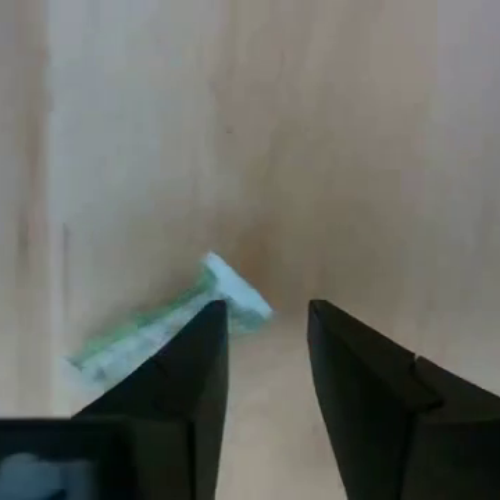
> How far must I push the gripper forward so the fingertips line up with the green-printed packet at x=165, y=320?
0.7 cm.
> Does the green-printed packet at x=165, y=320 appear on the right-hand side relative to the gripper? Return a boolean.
False
